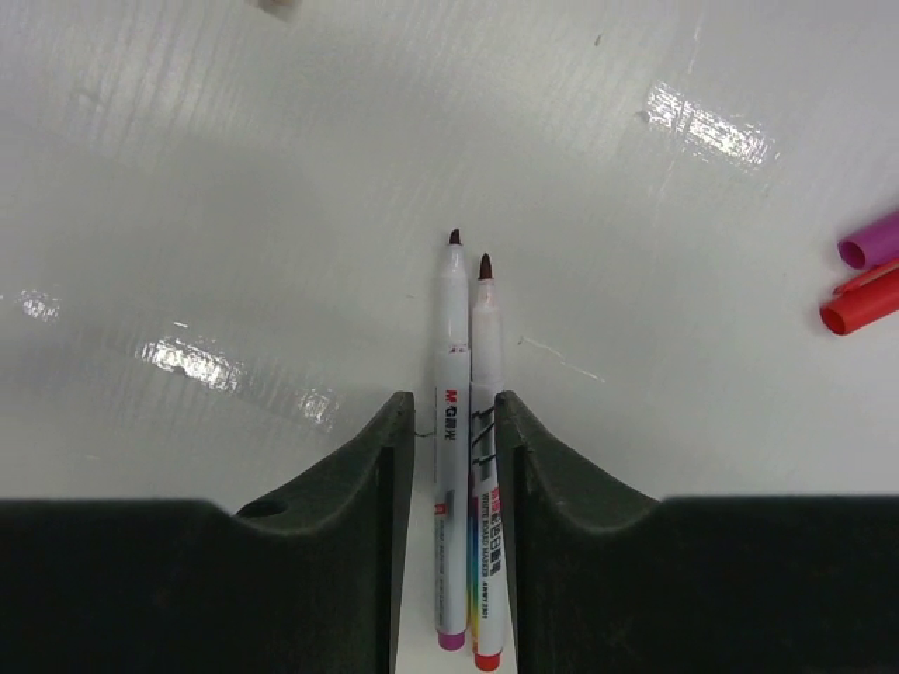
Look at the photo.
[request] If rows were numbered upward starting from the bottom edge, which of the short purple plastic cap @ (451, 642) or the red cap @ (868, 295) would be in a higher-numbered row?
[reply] The red cap
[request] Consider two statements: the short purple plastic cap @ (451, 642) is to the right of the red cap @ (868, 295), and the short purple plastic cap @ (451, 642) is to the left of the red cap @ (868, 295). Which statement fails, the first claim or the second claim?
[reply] The first claim
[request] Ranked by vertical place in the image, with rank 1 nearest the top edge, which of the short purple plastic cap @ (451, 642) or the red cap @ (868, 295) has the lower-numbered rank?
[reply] The red cap
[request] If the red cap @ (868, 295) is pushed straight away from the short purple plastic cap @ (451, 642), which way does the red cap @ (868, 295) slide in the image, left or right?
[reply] Right
